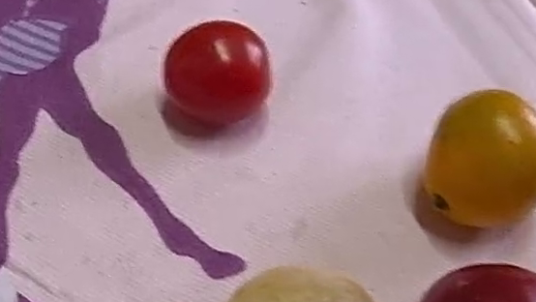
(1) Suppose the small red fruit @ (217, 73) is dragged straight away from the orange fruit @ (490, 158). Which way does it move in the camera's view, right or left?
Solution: left
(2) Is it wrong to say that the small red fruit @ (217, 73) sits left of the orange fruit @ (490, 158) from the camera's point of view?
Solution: no
